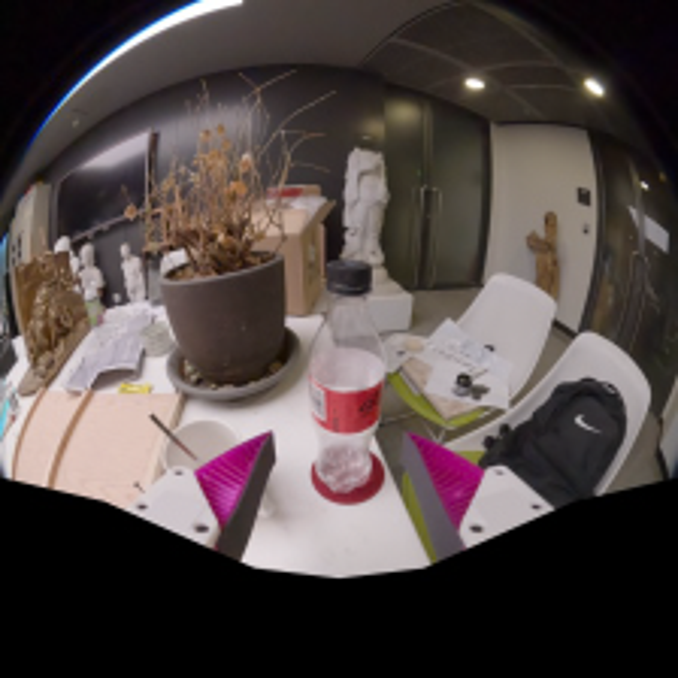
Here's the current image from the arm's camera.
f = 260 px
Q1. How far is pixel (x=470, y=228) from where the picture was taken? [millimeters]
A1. 3079 mm.

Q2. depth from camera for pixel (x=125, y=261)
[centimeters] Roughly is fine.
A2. 168 cm.

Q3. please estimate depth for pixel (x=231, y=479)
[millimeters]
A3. 96 mm.

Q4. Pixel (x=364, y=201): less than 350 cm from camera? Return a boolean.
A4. True

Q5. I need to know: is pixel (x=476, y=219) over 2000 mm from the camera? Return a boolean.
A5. True

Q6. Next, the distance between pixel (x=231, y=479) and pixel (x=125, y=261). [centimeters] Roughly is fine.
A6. 257 cm.

